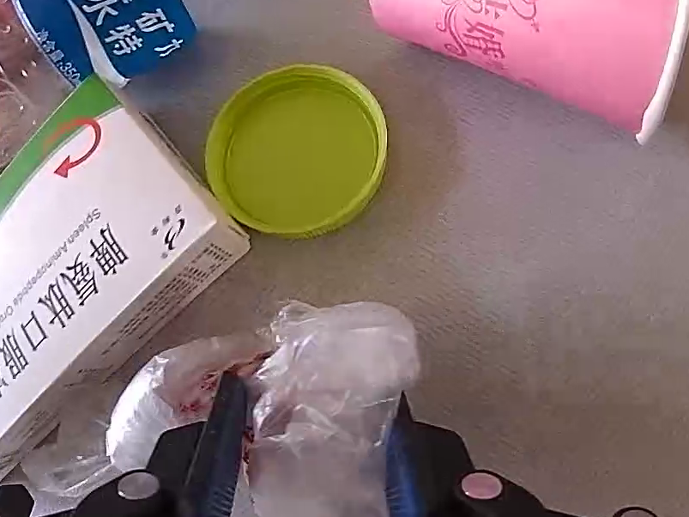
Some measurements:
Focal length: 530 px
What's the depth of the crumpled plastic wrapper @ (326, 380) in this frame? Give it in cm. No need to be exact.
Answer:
11 cm
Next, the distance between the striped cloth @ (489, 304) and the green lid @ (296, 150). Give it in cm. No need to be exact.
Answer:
7 cm
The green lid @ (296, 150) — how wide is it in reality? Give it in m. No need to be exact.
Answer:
0.06 m
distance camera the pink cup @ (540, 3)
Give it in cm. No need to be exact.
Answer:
10 cm
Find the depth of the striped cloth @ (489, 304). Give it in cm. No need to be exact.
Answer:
14 cm
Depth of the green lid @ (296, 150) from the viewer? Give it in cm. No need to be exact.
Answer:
16 cm
